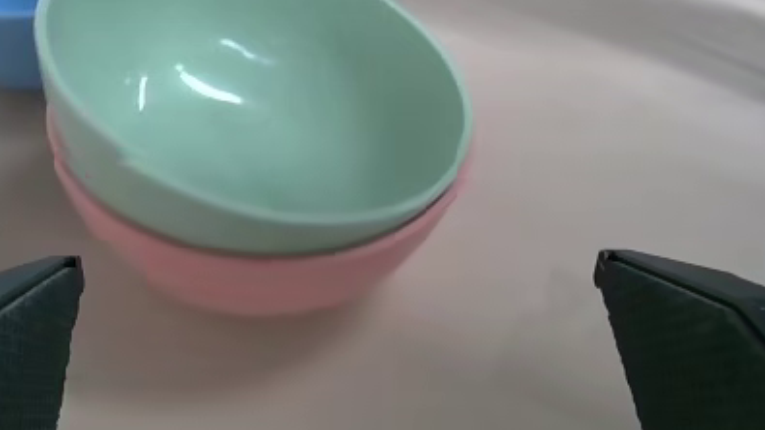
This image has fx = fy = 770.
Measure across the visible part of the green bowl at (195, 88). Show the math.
Physical size ≈ 12.3 cm
Edge pixels: (39, 57), (468, 142)
Apparent size = √((468 - 39)² + (142 - 57)²) = 437 px
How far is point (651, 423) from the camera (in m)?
0.088
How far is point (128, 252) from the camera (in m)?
0.210
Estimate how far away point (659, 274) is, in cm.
8.8
